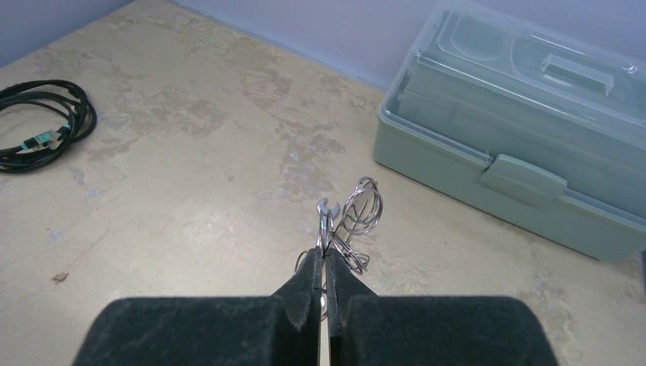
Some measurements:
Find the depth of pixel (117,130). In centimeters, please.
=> 53.2 centimeters.
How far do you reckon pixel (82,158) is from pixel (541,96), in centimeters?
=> 63.2 centimeters.
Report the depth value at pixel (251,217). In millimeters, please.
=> 475 millimeters.
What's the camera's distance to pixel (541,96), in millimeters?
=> 381 millimeters.
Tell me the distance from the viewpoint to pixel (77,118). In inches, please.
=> 19.9 inches.
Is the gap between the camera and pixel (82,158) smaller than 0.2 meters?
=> Nope.
